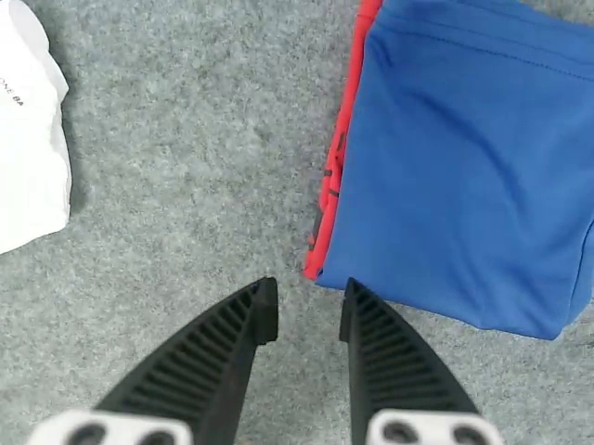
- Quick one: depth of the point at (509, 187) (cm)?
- Estimated at 22.3 cm.
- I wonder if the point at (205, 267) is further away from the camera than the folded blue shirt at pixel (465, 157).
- yes
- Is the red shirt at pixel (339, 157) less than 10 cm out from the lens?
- no
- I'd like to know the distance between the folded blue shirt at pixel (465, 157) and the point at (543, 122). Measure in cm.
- Approximately 4.0 cm.
